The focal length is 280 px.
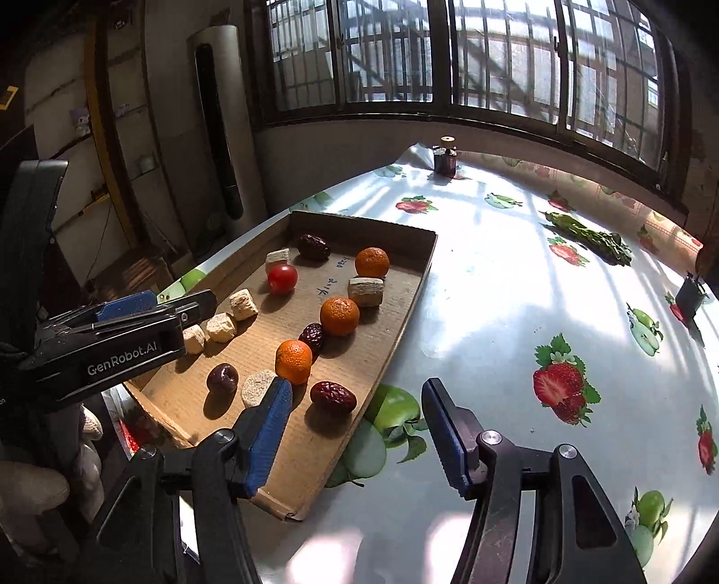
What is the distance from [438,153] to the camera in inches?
22.32

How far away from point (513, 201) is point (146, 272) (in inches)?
51.31

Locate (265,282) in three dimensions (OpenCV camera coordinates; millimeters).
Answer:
(-101, -31, 299)

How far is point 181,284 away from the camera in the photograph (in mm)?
289

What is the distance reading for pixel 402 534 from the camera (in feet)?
0.393

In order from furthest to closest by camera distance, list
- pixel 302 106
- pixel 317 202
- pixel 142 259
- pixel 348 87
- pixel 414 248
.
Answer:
pixel 302 106 → pixel 348 87 → pixel 142 259 → pixel 317 202 → pixel 414 248

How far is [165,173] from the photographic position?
1.344 metres

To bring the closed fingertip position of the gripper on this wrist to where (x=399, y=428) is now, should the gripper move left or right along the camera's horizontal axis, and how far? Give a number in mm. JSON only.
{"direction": "right", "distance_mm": 29}

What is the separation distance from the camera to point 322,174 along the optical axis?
5.275 ft

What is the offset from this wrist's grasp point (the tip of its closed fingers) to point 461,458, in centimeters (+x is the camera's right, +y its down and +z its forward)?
(3.1, 0.8, -6.0)

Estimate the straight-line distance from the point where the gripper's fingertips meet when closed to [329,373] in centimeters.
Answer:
8.2

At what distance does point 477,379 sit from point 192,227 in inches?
82.46

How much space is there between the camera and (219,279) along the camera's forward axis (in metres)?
0.277

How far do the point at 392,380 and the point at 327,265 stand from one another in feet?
0.535

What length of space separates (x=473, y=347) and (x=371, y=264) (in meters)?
0.125

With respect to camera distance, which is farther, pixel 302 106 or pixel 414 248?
pixel 302 106

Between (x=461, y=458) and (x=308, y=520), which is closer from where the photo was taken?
(x=461, y=458)

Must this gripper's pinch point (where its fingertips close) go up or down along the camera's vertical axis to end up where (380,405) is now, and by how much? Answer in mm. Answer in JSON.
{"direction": "down", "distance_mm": 31}

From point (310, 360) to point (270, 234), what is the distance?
0.689 ft

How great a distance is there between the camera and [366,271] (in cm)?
27.2

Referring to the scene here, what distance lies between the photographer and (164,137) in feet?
3.954

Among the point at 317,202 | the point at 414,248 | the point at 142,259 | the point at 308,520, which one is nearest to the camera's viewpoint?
the point at 308,520

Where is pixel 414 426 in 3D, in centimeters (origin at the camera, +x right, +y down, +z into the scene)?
(4.1, 8.0, 17.3)

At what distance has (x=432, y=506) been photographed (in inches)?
5.18

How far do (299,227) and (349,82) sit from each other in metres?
1.539

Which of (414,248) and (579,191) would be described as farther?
(579,191)

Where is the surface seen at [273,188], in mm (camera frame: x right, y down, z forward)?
(-626, -932, 1902)
